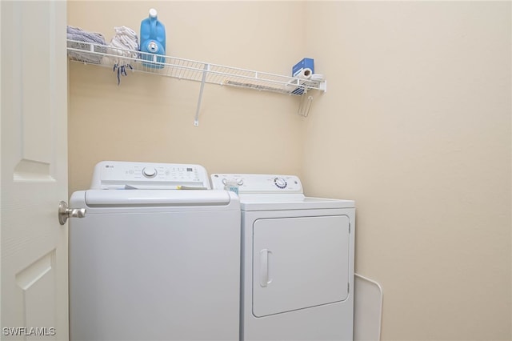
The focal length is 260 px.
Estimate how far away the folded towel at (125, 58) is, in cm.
147.9
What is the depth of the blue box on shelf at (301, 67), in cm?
192.9
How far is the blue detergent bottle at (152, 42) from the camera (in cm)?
152.2
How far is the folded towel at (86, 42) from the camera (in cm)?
141.5
